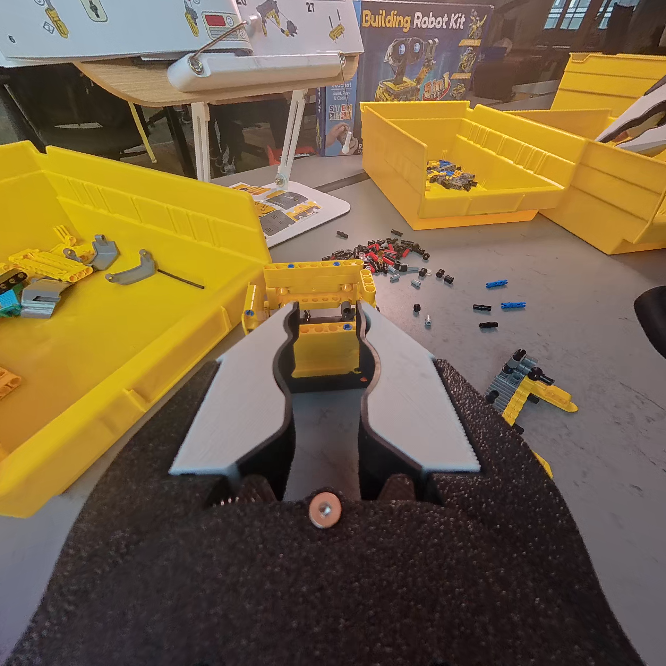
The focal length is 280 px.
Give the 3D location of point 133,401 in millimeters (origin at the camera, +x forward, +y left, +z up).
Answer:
(158, 113, -39)

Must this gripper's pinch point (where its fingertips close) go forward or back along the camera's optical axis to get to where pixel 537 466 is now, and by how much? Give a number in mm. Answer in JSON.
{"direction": "back", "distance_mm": 89}

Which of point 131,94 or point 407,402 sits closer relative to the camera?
point 407,402

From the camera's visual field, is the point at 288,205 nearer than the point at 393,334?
No

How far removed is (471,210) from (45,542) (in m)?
0.475

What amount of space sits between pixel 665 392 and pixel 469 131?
1.690 ft

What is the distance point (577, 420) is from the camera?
0.199m

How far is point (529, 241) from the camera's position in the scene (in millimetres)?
374

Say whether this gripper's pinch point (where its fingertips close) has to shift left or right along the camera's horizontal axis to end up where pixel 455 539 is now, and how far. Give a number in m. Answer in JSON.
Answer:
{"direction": "right", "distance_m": 0.021}

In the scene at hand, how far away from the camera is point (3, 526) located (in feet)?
0.492

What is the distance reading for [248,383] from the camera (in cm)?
8.6

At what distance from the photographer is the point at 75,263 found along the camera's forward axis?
284 mm

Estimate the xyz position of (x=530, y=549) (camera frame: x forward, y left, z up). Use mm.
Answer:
(50, -36, -39)

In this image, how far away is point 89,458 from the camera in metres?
0.148

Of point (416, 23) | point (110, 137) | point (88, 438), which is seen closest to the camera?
point (88, 438)

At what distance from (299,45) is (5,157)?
0.312 meters

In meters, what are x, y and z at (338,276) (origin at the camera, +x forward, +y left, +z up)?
(0.202, -0.004, 0.041)

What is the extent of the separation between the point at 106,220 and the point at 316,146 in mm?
504

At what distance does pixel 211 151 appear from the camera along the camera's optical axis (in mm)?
1673

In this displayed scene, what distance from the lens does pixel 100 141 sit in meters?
1.634

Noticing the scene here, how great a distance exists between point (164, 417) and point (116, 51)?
10.40 inches

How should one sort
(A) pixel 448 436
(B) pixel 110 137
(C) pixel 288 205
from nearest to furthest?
(A) pixel 448 436, (C) pixel 288 205, (B) pixel 110 137

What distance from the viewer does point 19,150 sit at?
278 mm

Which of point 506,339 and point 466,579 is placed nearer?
point 466,579

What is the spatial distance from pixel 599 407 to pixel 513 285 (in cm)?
14.6

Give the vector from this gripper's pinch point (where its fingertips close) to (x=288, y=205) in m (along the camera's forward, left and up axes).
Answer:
(0.254, 0.065, 0.172)

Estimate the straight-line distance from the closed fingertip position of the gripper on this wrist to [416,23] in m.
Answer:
0.645
